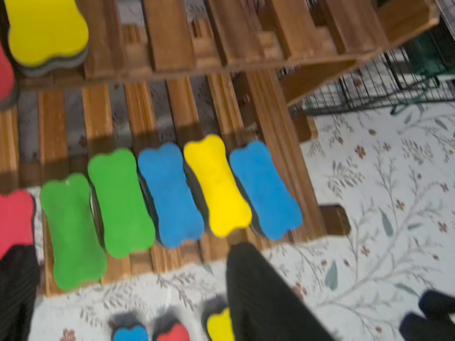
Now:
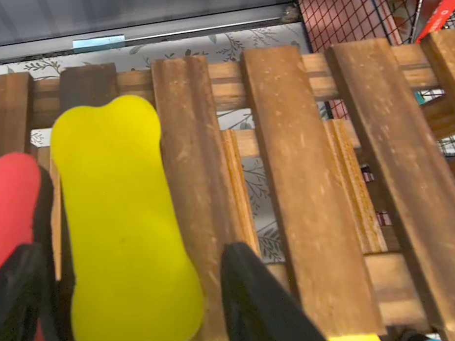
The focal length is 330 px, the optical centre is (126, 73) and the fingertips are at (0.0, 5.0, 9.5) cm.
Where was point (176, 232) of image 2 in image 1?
[74, 4]
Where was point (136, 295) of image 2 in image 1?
[50, 26]
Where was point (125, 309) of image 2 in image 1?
[43, 34]
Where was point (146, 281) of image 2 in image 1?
[55, 24]
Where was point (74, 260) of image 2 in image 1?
[9, 16]
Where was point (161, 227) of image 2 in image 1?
[64, 0]
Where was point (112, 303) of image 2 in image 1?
[34, 33]
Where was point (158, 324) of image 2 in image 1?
[62, 39]
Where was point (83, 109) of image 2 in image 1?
out of view
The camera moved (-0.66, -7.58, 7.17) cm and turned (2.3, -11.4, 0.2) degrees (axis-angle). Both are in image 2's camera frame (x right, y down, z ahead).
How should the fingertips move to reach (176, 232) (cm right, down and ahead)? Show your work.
Same point in image 1: (74, 4)
Lens distortion: small
Without the rotation = (74, 4) rotated by (-2.3, 11.4, -0.2) degrees = (140, 19)
Parallax in y = 19 − 232 = -213 px
Pixels from centre = 19 − 73 = -54 px
Depth = (focal length × move down − pixels from centre × move ahead) / parallax = (330 × (-7.58) − (-54) × 7.17) / (-213) = (-2501.4 − (-387.18)) / (-213) = -2114.22 / (-213) = 9.9 cm
Right of the camera ≈ 1.5 cm
Down from the camera ≈ 4.5 cm
From the fingertips = (right, down, depth) − fingertips = (1.5, 4.5, 9.9) − (0.0, 5.0, 9.5) = (1.5, -0.5, 0.4) cm
Would closing now pinch that exact spot? maybe
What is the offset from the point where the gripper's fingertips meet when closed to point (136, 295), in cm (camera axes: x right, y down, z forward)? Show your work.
Same point in image 1: (50, 26)
Lens distortion: small
Without the rotation = (50, 26) rotated by (-2.3, 11.4, -0.2) degrees = (117, 41)
Parallax in y = 41 − 295 = -254 px
Pixels from centre = 41 − 73 = -32 px
Depth = (focal length × move down − pixels from centre × move ahead) / parallax = (330 × (-7.58) − (-32) × 7.17) / (-254) = (-2501.4 − (-229.44)) / (-254) = -2271.96 / (-254) = 8.9 cm
Right of the camera ≈ 0.3 cm
Down from the camera ≈ 5.6 cm
From the fingertips = (right, down, depth) − fingertips = (0.3, 5.6, 8.9) − (0.0, 5.0, 9.5) = (0.3, 0.6, -0.6) cm
Would closing now pinch that exact spot? yes
